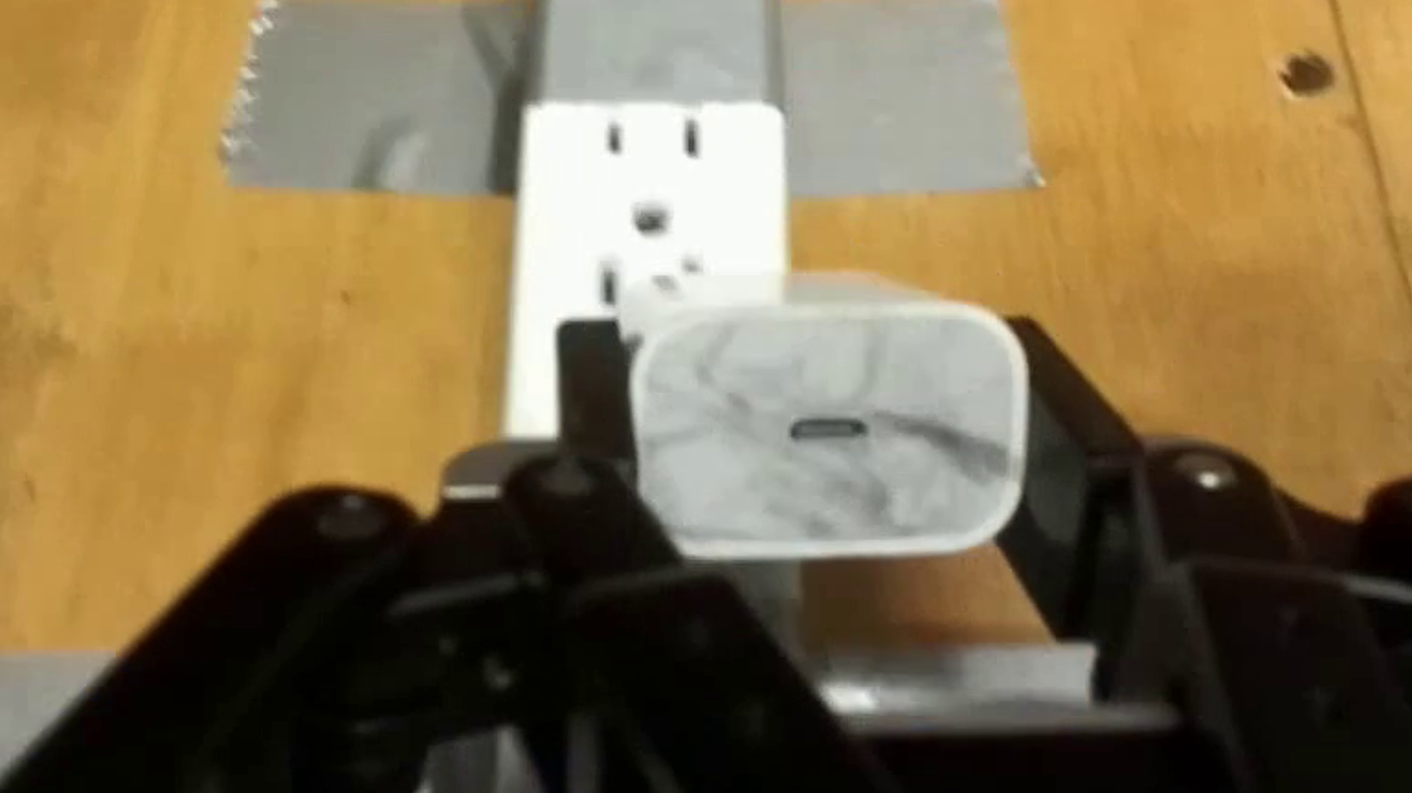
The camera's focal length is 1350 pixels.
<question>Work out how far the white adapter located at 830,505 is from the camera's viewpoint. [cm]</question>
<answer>14.9</answer>
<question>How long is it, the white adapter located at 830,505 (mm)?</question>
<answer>43</answer>
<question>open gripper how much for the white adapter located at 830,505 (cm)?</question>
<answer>2.9</answer>
